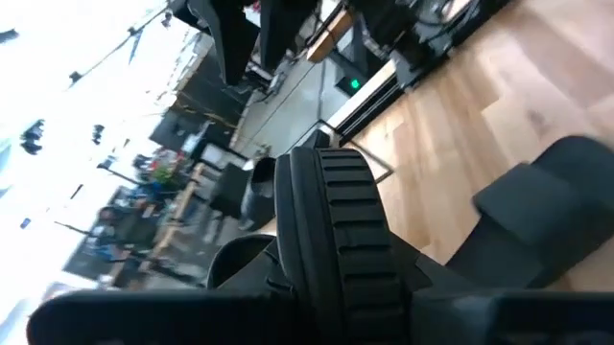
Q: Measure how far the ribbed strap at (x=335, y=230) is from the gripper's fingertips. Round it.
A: 0.04 meters
